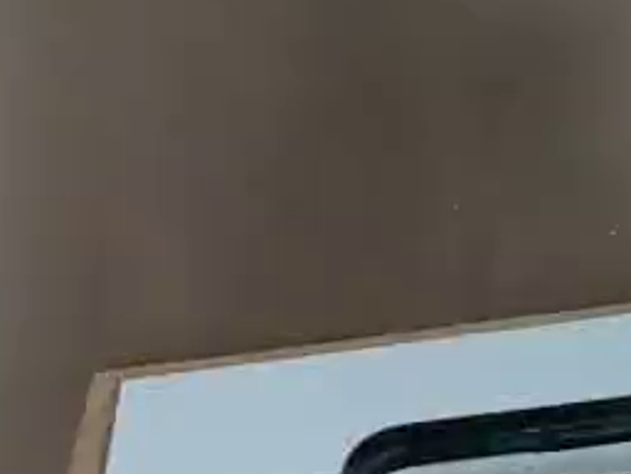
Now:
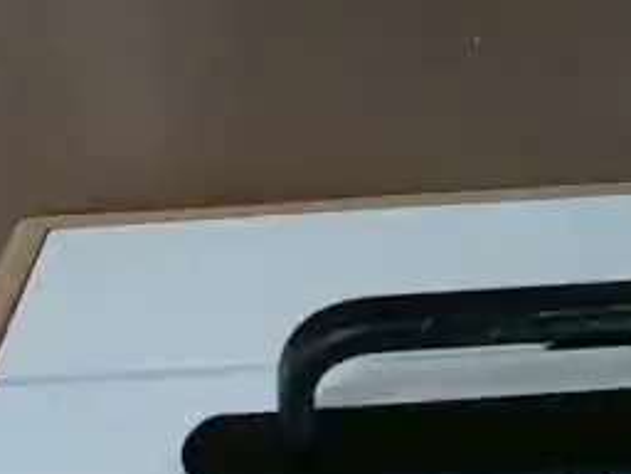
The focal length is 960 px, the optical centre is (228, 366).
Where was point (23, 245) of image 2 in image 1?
[104, 394]
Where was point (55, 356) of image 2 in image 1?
out of view
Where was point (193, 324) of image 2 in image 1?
[255, 449]
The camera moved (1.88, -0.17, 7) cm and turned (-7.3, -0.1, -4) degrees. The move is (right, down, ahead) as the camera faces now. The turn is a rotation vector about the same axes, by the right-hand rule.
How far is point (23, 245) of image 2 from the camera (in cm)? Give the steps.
Same point in image 1: (104, 394)
Lens distortion: small
Without the rotation = (104, 394) rotated by (7.3, 0.1, 4) degrees = (108, 263)
Shift in x = 108 - 23 = 85 px
Pixels from centre = 108 - 228 = -120 px
Depth = (focal length * move right - pixels from centre * move ahead) / shift = (960 * 1.88 - (-120) * 7) / 85 = (1804.8 - (-840)) / 85 = 2644.8 / 85 = 31.1 cm
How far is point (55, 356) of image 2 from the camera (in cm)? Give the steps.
Same point in image 1: out of view, so can't triangulate
Depth by eye: about 24.9 cm
